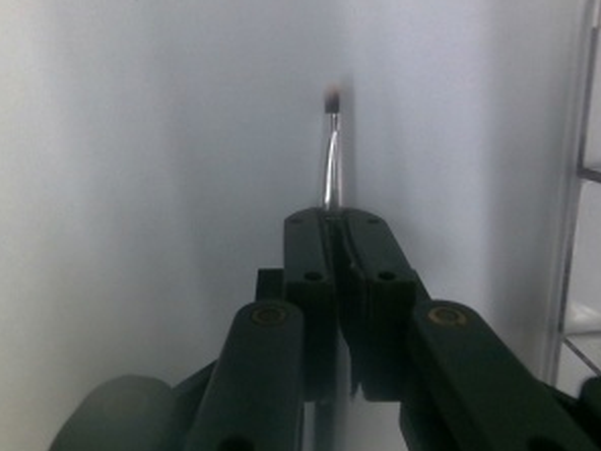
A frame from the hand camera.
Of pixel [88, 364] and pixel [384, 78], which one is farther from the camera?
Answer:
pixel [88, 364]
What distance separates pixel [537, 98] from pixel [88, 364]?
Answer:
0.13 metres
How far does the camera sit from pixel [262, 179]?
Answer:
0.10 metres
